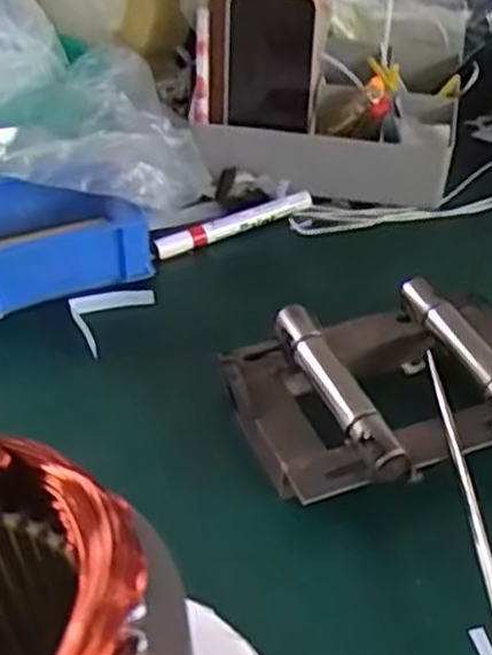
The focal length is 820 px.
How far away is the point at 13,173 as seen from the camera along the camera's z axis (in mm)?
638

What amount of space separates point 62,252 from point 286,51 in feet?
2.445

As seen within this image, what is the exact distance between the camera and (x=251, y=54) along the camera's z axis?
1.232 metres

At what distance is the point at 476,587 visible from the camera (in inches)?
16.65

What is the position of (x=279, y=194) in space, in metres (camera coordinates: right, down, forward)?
(0.030, -0.110, 0.714)

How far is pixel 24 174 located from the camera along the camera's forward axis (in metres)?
0.637

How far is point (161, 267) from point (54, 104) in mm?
155

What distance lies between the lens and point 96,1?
827 millimetres

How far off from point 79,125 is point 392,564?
0.416 meters

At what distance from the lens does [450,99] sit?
71.7 cm

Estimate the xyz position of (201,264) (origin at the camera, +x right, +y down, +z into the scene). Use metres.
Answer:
(-0.035, -0.049, 0.682)

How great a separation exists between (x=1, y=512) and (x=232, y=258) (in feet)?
1.401

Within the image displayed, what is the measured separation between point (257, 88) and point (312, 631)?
103.7 cm

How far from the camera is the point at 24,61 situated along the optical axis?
2.373 feet

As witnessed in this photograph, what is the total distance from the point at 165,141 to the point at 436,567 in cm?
38.9

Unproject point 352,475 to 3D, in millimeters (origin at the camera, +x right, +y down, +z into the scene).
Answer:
(62, 85, 462)

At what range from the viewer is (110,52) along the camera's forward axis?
71.5 centimetres

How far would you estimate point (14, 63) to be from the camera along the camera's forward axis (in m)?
0.721
